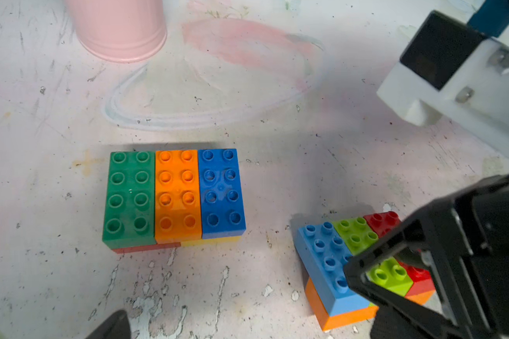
Operator: Of left or right, which half of the picture contains the dark green brick located at <128, 212>?
A: left
B: right
Robot: A: left
Operator: With x growing to the right, is centre_x minus the dark green brick located at <128, 212>'s x greater than zero?
A: yes
B: no
Robot: A: yes
Operator: Would rotating the camera to the right push the orange brick located at <178, 184> further from the centre of view?
A: yes
B: no
Robot: A: yes
Operator: To put the orange brick located at <178, 184> at the image centre by sliding the object itself, should it move right or left?
A: left
B: right
Robot: B: right
